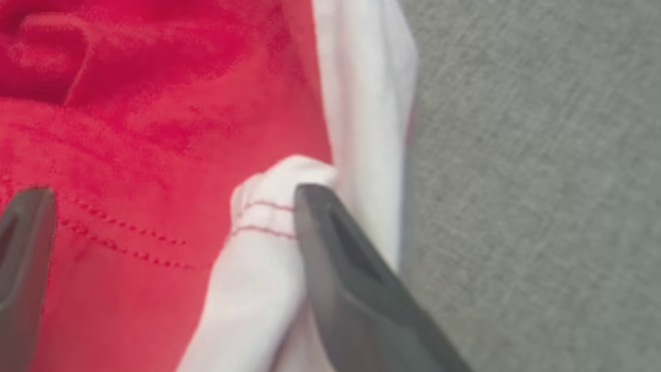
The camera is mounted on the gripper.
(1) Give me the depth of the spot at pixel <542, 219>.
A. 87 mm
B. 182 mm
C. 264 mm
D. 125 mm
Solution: D
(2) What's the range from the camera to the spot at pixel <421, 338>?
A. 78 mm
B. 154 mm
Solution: A
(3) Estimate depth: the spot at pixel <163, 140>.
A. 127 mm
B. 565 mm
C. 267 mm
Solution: A
